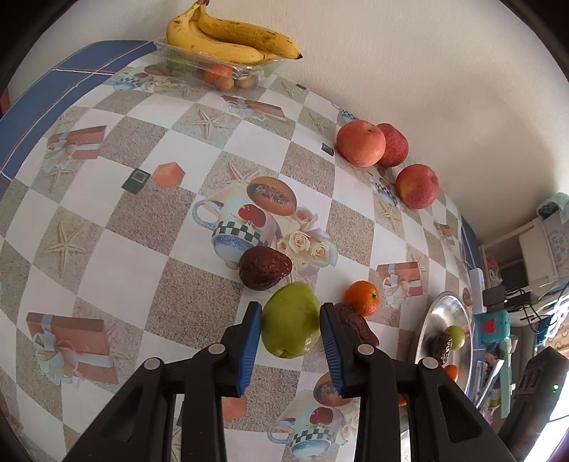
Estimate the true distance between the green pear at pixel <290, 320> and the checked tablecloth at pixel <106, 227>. Around 16.1 centimetres
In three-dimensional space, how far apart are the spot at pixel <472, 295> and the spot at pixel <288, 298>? Around 53.3 centimetres
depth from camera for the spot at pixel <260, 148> Around 22.3 centimetres
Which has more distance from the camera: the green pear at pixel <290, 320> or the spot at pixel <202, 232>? The spot at pixel <202, 232>
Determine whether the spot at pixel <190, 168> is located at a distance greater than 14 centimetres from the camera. Yep
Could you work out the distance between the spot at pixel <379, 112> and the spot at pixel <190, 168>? Around 37.2 centimetres
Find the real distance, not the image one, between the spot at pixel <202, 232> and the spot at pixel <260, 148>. Around 11.9 centimetres
